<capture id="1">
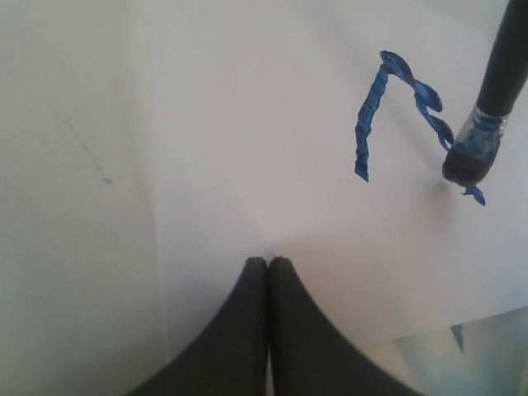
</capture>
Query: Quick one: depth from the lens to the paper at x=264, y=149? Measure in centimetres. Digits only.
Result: 15.4
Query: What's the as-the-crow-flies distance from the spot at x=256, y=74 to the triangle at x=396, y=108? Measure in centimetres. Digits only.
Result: 8.6
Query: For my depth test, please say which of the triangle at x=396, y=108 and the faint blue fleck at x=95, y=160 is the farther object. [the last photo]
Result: triangle
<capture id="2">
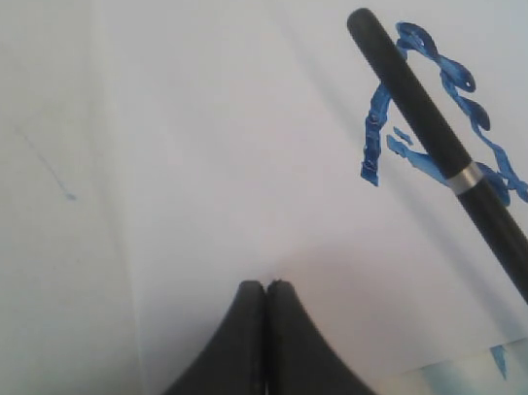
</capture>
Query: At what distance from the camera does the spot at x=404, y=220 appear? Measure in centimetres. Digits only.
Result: 17.2
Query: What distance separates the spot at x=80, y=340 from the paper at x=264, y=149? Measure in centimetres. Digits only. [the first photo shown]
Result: 8.7
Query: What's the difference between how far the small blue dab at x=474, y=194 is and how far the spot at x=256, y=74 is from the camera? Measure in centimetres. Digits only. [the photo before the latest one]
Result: 5.0
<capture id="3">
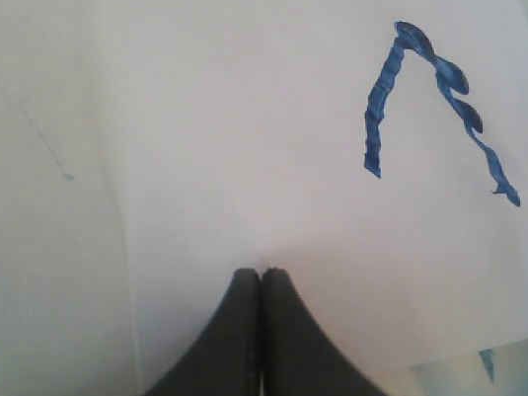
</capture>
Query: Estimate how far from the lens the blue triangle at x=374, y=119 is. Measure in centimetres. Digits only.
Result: 19.1
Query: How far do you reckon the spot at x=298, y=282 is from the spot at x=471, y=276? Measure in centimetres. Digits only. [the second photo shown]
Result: 7.6
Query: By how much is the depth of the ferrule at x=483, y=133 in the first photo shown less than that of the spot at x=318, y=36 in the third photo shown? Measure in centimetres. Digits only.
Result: 3.4
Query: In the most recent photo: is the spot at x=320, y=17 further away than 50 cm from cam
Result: Nope.
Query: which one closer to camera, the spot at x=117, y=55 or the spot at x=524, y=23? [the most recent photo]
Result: spot at x=117, y=55
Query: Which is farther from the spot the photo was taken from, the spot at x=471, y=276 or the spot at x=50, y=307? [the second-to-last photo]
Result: spot at x=471, y=276
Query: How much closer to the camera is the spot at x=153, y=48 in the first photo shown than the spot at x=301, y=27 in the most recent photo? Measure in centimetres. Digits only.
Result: 4.1
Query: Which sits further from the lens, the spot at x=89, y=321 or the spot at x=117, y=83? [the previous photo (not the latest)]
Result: spot at x=117, y=83
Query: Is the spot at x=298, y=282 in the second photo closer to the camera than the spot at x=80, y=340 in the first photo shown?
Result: Nope.
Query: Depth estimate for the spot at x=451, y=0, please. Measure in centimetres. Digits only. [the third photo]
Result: 26.9
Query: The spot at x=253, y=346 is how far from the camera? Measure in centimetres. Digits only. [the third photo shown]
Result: 8.5
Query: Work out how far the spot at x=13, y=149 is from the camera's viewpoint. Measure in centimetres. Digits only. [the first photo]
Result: 10.8
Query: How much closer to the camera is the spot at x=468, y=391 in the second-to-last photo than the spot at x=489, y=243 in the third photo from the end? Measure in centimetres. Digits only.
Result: 5.2
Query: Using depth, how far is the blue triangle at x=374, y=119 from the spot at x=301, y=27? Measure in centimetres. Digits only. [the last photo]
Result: 4.6
